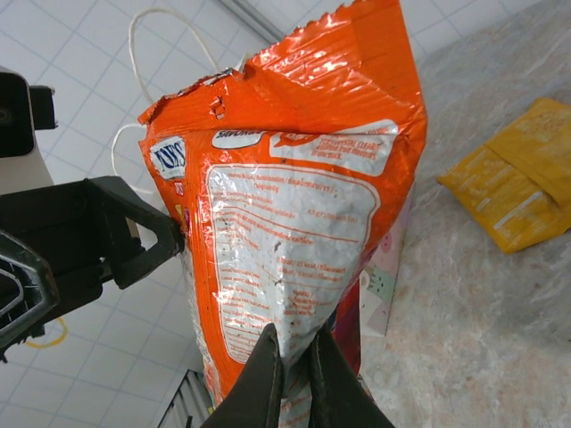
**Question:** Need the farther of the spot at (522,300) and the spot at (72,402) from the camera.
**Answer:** The spot at (72,402).

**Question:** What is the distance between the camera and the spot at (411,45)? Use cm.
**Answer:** 64.8 centimetres.

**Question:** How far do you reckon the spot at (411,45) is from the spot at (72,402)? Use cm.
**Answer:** 93.0 centimetres.

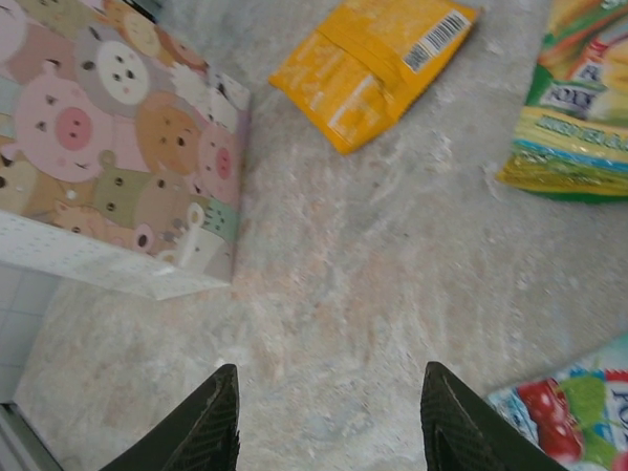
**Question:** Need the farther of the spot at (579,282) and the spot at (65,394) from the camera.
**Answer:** The spot at (65,394).

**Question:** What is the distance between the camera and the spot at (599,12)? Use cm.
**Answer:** 20.2 centimetres.

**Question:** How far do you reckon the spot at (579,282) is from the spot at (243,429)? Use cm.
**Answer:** 23.7 centimetres.

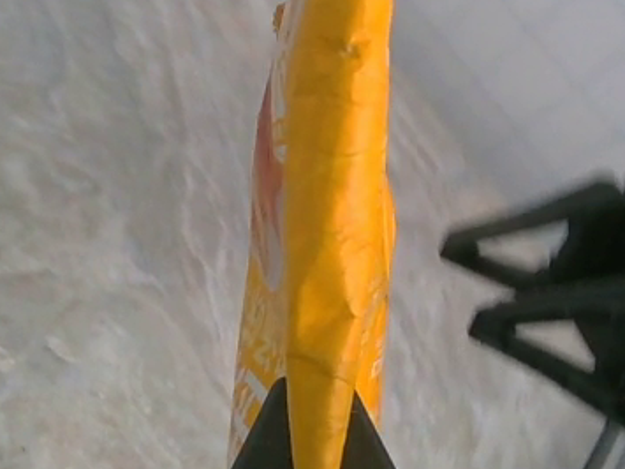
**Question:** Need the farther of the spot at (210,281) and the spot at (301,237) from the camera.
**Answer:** The spot at (210,281).

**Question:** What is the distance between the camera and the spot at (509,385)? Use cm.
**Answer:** 62.8 centimetres.

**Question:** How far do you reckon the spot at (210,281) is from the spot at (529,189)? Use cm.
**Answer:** 45.3 centimetres.

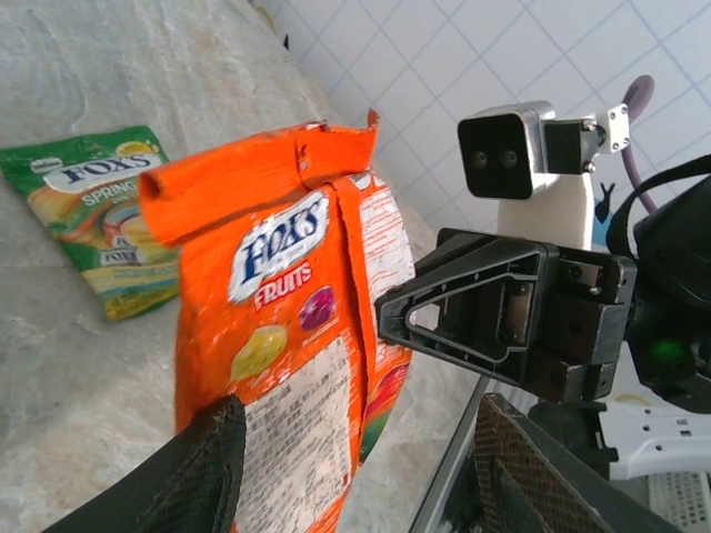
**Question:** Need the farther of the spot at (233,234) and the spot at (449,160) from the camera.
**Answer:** The spot at (449,160).

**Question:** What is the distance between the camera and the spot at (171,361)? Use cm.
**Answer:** 35.7 centimetres.

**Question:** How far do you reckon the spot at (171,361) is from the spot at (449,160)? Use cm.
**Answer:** 53.4 centimetres.

